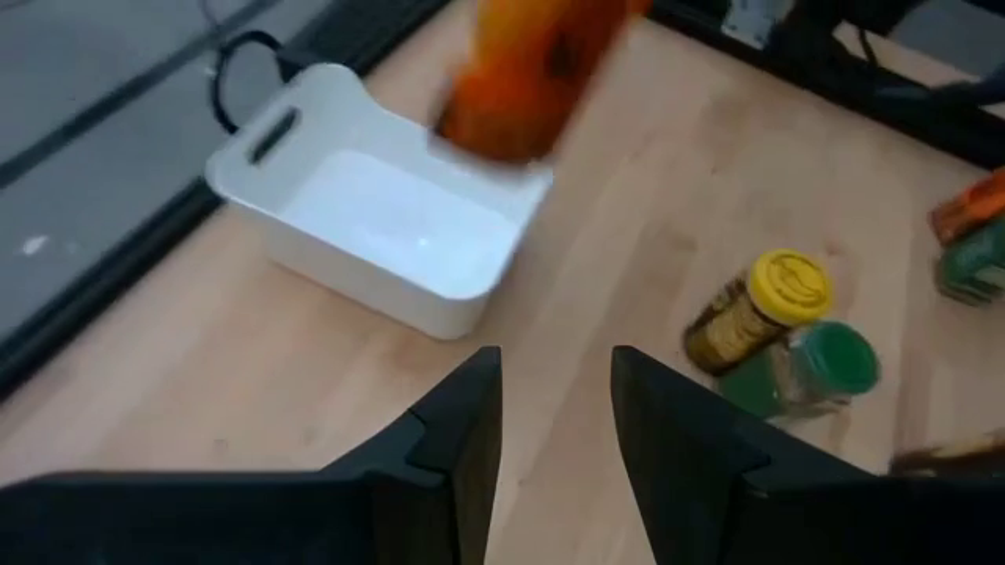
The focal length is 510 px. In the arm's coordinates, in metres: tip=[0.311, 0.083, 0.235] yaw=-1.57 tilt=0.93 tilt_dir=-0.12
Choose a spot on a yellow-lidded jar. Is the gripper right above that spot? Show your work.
Yellow-lidded jar: pixel (776, 298)
Where the gripper would land: (460, 529)
Gap right in the picture ≈ 0.170 m
Gap up in the picture ≈ 0.112 m
Picture right, in the arm's axes = (cos(yaw), sin(yaw)) = (cos(-1.57), sin(-1.57)) = (0.001, -1.000)
Picture up, in the arm's axes = (-sin(yaw), cos(yaw)) = (1.000, 0.001)
Move = gap right × picture right + gap up × picture up = 0.170 × (0.001, -1.000) + 0.112 × (1.000, 0.001) = (0.112, -0.170) m
New position = tip + move = (0.311, 0.083) + (0.112, -0.170) = (0.423, -0.087) m
Distance to move = √(0.112² + (-0.170)²) = 0.204 m
Lined up (within 0.02 m)? 0.204 ≥ 0.02, so no
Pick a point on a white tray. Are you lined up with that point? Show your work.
White tray: pixel (393, 218)
Where the gripper would land: (460, 529)
Gap right in the picture ≈ -0.067 m
Gap up in the picture ≈ 0.224 m
Picture right, in the arm's axes = (cos(yaw), sin(yaw)) = (cos(-1.57), sin(-1.57)) = (0.001, -1.000)
Picture up, in the arm's axes = (-sin(yaw), cos(yaw)) = (1.000, 0.001)
Move = gap right × picture right + gap up × picture up = -0.067 × (0.001, -1.000) + 0.224 × (1.000, 0.001) = (0.224, 0.067) m
New position = tip + move = (0.311, 0.083) + (0.224, 0.067) = (0.535, 0.150) m
Distance to move = √(0.224² + 0.067²) = 0.234 m
Lined up (within 0.02 m)? 0.234 ≥ 0.02, so no
